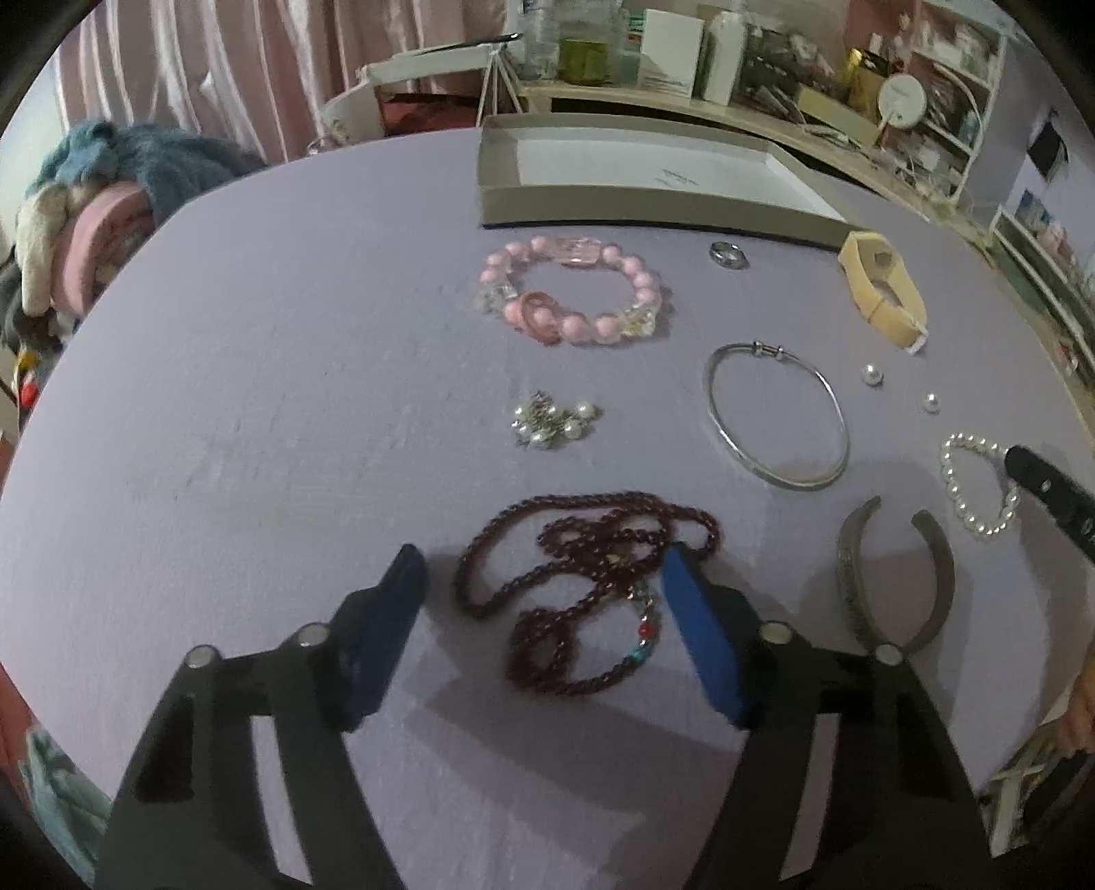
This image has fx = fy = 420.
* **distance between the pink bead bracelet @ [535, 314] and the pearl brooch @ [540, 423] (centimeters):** 5
